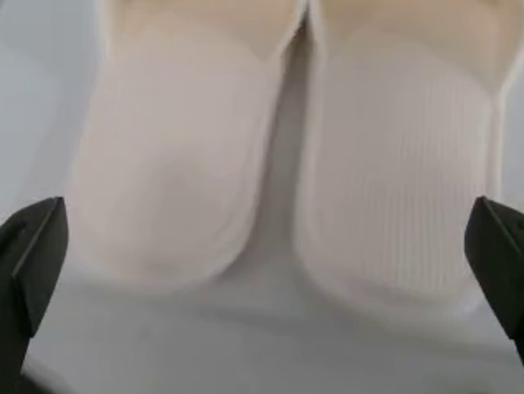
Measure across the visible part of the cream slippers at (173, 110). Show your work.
Actual span: about 7.9 cm
Edges: (91, 99), (270, 124)
Span in pixels = sqrt((270 - 91)^2 + (124 - 99)^2) = 181 px
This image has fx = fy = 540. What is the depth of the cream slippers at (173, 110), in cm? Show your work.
Distance from the camera = focal length * actual span / span in pixels = 540 * 7.9 / 181 = 23.6 cm
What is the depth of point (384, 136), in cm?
22.0
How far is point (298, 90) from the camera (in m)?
0.249
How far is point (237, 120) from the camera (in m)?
0.232
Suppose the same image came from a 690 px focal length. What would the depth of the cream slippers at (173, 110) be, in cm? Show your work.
Distance from the camera = focal length * actual span / span in pixels = 690 * 7.9 / 181 = 30.1 cm
